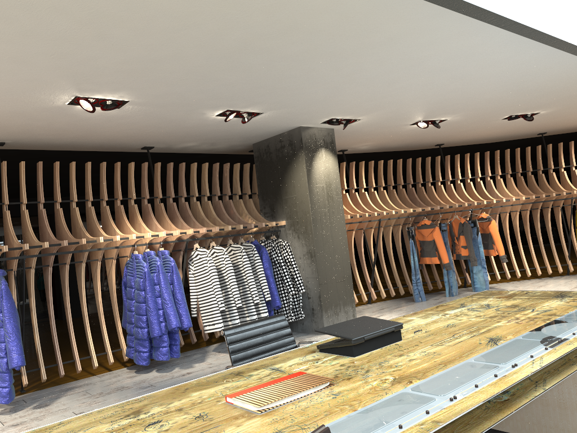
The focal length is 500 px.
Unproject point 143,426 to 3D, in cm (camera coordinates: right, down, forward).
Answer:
(-49, 73, 168)

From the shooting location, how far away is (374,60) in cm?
438

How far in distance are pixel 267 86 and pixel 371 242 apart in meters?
4.75

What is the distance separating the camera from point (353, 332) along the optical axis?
7.74 ft

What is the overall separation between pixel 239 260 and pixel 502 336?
14.3ft

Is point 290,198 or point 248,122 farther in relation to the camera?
point 290,198

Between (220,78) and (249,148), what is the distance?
348cm

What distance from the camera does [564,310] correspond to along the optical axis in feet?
9.03

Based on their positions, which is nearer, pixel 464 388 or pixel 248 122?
pixel 464 388

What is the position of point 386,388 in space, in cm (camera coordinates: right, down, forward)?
(35, 64, 178)

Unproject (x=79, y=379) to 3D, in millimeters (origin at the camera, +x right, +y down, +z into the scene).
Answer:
(-2385, 1955, 5708)

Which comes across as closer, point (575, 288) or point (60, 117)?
point (60, 117)

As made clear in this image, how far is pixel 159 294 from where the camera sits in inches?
218

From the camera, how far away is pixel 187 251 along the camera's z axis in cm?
692

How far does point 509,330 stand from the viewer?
244 centimetres

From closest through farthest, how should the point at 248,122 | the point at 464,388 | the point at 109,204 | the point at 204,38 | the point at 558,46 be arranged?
the point at 464,388 → the point at 204,38 → the point at 558,46 → the point at 248,122 → the point at 109,204

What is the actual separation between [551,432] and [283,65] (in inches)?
127

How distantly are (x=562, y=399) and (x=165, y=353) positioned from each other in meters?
4.00

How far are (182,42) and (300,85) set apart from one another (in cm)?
161

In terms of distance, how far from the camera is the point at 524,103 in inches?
271

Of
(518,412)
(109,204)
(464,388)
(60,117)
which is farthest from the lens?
(109,204)

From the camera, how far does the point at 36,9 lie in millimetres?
2851

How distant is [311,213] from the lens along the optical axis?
6637 millimetres
